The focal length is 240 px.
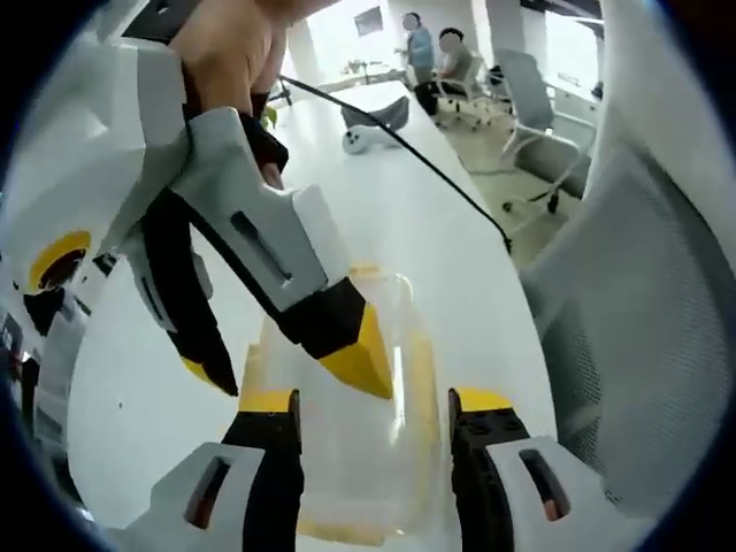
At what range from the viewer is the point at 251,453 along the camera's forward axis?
52mm

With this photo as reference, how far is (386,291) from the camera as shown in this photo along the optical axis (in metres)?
0.248

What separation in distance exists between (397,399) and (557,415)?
159 mm

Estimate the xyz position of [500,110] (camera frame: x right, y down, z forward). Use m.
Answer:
(1.829, -2.402, 2.577)

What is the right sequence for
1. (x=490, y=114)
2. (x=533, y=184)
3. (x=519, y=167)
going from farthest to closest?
(x=490, y=114) → (x=533, y=184) → (x=519, y=167)

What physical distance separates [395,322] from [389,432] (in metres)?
0.101

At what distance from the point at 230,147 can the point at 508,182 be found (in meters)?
1.897

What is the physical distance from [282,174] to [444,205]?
0.376 m

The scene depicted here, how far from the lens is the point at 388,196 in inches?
13.86

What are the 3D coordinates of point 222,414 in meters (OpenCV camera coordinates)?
(-0.157, 0.142, 0.186)

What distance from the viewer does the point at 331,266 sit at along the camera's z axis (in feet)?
0.251

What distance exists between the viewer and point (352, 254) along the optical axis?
0.289 m

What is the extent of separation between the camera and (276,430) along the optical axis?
0.069 meters

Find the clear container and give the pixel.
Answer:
(345, 427)

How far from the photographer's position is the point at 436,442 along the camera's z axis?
152 millimetres

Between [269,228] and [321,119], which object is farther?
[321,119]

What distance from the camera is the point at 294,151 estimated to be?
579mm

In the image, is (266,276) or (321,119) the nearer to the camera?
(266,276)
